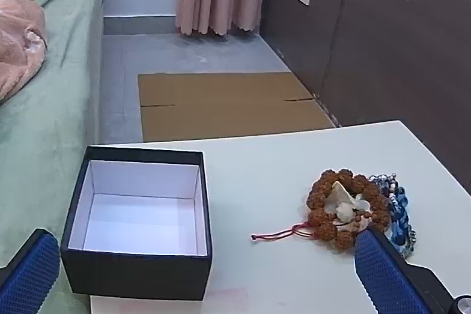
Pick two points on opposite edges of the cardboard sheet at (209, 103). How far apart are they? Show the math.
Physical span ~ 68.3 cm
Edge pixels: (141, 108), (313, 98)
Span in the image = sqrt((313 - 141)**2 + (108 - 98)**2) = 172 px
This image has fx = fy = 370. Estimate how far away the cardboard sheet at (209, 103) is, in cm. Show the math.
Depth = focal length * physical span / span in the image = 370 * 68.3 / 172 = 146.9 cm
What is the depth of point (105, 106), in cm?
130.6
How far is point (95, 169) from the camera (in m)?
0.33
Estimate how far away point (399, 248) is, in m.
0.31
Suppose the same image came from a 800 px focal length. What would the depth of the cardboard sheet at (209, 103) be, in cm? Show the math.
Depth = focal length * physical span / span in the image = 800 * 68.3 / 172 = 317.7 cm
